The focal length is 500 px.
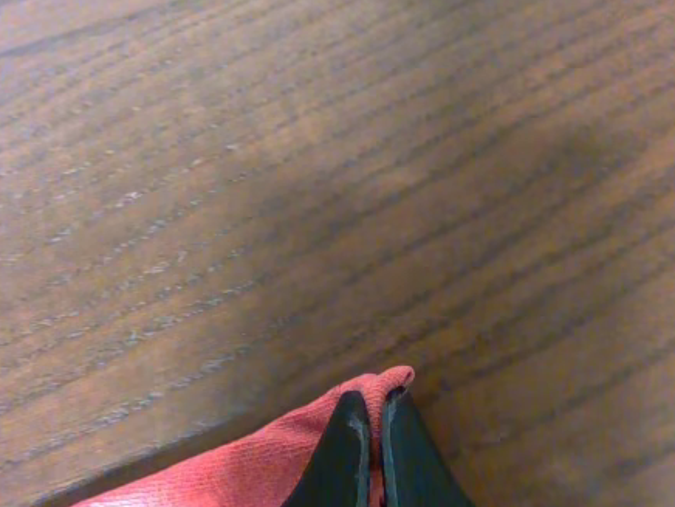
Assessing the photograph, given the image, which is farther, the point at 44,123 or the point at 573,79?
the point at 44,123

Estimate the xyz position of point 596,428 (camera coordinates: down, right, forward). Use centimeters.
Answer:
(3.3, 4.9, 9.1)

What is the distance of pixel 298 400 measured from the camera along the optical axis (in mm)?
102

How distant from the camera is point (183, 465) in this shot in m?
0.101

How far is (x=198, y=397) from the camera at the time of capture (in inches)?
4.17

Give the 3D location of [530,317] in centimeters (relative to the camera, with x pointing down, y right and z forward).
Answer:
(1.3, 3.8, 9.7)

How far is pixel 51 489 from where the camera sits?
4.26 inches

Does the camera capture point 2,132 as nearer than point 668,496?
No

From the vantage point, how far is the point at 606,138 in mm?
100

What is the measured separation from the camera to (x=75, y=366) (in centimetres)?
11.2

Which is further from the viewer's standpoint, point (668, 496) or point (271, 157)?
point (271, 157)

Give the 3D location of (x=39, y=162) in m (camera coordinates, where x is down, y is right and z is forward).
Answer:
(-0.022, -0.070, 0.123)

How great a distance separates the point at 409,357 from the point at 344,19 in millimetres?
77

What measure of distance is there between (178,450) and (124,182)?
0.197ft

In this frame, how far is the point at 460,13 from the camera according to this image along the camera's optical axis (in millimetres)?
111

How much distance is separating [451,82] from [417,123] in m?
0.012

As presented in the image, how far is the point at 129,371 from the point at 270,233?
0.042m

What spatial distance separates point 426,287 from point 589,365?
0.034m

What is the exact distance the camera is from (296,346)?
0.104 metres

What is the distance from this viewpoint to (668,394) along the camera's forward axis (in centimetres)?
9.0
